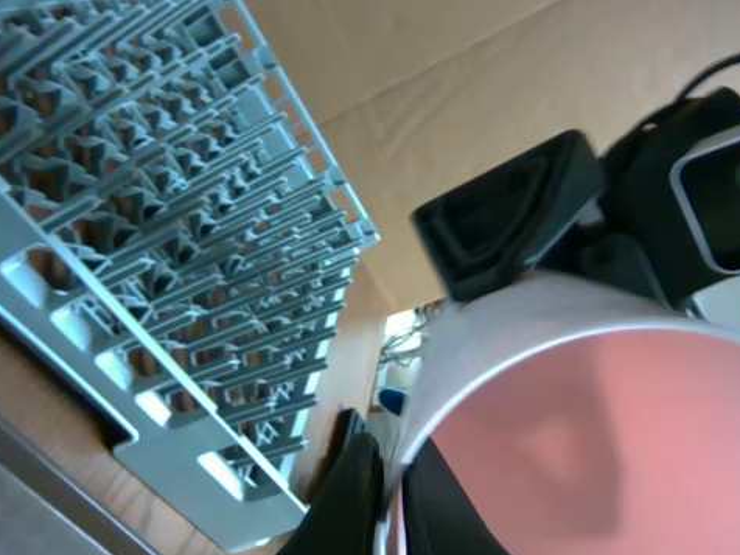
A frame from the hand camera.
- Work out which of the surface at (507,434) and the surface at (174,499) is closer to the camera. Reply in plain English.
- It's the surface at (507,434).
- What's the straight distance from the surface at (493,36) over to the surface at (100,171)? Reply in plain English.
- Roughly 597 millimetres in a straight line.
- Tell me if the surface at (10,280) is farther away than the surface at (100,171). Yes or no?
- No
